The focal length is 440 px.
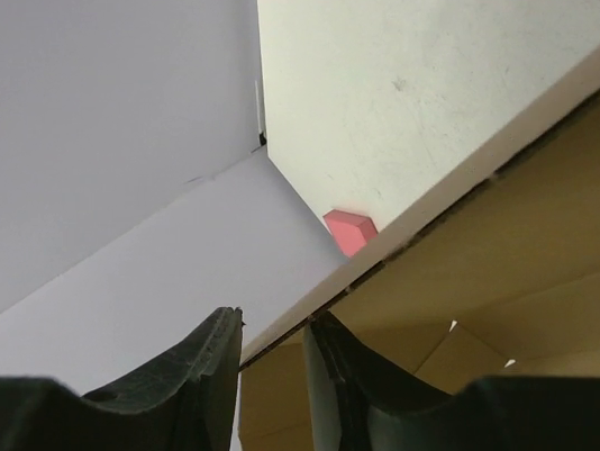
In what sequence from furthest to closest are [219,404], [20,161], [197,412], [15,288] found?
[15,288], [20,161], [219,404], [197,412]

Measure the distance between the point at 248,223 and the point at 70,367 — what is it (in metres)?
0.440

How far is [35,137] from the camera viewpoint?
573 millimetres

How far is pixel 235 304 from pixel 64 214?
0.352 m

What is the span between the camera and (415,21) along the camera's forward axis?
366 mm

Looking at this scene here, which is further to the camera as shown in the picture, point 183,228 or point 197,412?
point 183,228

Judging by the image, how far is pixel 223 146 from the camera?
912mm

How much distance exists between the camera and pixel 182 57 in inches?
25.34

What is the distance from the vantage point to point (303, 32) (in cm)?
53.2

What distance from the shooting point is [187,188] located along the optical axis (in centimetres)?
93.6

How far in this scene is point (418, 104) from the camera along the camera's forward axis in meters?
0.422

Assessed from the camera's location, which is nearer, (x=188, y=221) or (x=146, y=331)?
(x=146, y=331)

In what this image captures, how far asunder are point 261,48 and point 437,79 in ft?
1.233

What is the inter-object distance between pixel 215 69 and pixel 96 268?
0.466 meters

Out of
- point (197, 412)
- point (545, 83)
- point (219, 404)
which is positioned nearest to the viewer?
point (197, 412)

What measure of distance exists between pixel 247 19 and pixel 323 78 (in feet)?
0.658

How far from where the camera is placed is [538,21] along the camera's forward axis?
27.5cm

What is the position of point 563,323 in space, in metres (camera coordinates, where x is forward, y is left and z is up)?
(0.301, -0.175, -0.065)

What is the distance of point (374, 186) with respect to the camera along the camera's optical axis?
1.986ft

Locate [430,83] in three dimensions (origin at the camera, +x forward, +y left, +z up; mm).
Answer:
(392, -114, 124)

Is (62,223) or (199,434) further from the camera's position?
(62,223)

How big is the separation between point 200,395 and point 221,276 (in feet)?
2.674

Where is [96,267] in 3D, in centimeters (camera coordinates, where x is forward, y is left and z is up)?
(87.2, 41.4, -8.4)
